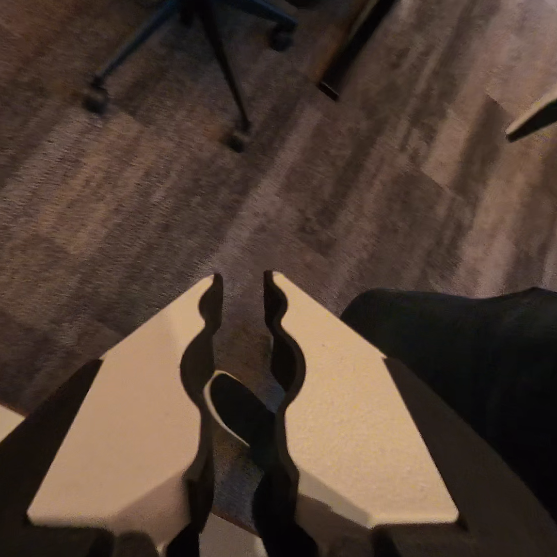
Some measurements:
Prompt: Where along the depth axis is the spot at [120, 226], counting from the camera?
(a) 40.9 inches (b) 27.1 inches
Response: (a) 40.9 inches

Prompt: Where along the depth axis is the dark shoe seen at [235, 407], counting from the camera?
(a) 39.3 inches (b) 60.8 inches
Response: (a) 39.3 inches

Prompt: Where along the depth axis is the dark trouser leg seen at [528, 415], counting from the camera?
(a) 16.8 inches (b) 10.3 inches
Response: (b) 10.3 inches

Prompt: Where along the depth axis is the spot at [149, 114], counting from the camera?
(a) 26.7 inches (b) 45.4 inches (c) 15.7 inches (d) 77.3 inches
Response: (b) 45.4 inches

Prompt: Where along the depth axis is the spot at [390, 248], counting from the camera?
(a) 402.9 inches (b) 54.2 inches (c) 105.8 inches (d) 206.4 inches
Response: (b) 54.2 inches

Prompt: Where along the depth axis is the spot at [459, 266], counting from the camera?
(a) 206.5 inches (b) 389.1 inches (c) 109.6 inches (d) 58.2 inches
Response: (d) 58.2 inches

